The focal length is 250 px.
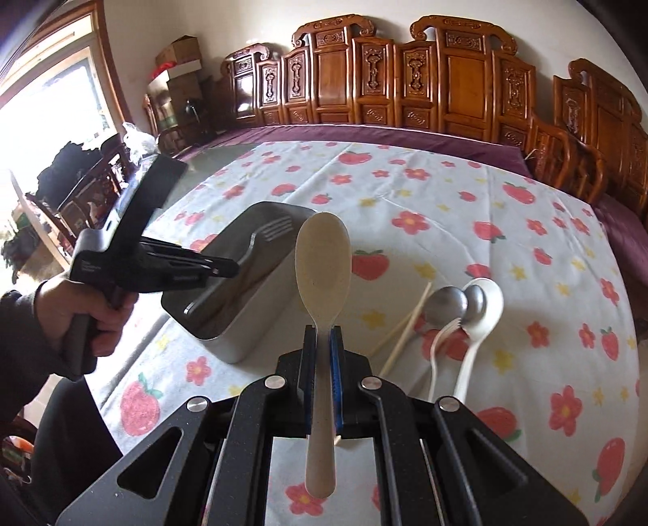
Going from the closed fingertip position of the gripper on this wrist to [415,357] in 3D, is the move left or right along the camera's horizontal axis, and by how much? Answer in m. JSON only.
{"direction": "right", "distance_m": 0.089}

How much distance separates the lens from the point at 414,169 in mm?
469

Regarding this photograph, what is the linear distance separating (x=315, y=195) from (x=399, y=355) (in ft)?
1.065

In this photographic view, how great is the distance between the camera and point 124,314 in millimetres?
168

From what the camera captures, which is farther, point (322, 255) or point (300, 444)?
point (300, 444)

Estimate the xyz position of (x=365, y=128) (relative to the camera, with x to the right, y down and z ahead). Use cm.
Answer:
(20.9, -70.1, 105.2)

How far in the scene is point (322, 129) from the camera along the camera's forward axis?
112.9 centimetres

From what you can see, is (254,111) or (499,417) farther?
(254,111)

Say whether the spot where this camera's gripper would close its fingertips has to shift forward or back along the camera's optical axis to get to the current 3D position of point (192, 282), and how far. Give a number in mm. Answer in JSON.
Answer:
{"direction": "forward", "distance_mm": 55}

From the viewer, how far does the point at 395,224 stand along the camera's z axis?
0.354 metres

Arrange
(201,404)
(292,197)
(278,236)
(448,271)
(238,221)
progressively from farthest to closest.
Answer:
(292,197) > (278,236) > (238,221) > (448,271) > (201,404)

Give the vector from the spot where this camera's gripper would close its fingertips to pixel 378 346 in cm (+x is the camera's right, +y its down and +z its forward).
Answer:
(5.4, 3.6, 10.5)

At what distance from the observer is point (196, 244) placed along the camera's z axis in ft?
1.330

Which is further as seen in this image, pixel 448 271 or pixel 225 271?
pixel 448 271

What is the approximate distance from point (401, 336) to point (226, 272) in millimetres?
195

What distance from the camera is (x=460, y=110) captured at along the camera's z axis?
83.7 centimetres

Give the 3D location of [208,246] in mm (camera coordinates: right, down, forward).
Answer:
(-149, -35, 302)

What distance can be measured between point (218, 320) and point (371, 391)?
25.5 centimetres

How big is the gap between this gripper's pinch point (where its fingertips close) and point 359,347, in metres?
0.120

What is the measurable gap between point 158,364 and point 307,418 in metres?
0.282

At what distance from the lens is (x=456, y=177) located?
433mm

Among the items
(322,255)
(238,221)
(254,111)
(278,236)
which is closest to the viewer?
(322,255)

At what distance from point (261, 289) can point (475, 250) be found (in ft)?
0.916

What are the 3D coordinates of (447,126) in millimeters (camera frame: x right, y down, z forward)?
(590, -693, 916)

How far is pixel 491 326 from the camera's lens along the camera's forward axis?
19.8 centimetres

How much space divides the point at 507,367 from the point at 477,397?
0.159ft

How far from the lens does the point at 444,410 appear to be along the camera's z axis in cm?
6.2
